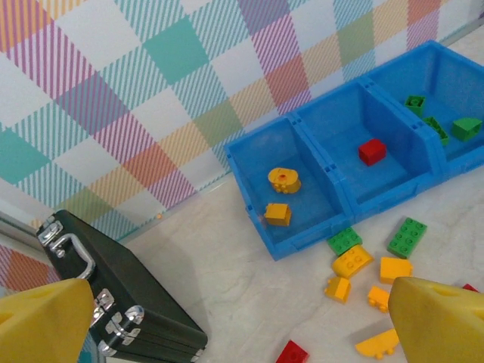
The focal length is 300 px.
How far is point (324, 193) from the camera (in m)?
0.58
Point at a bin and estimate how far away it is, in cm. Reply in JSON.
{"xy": [321, 162], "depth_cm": 49.6}
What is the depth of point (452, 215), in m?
0.48
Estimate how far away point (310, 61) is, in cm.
63.3
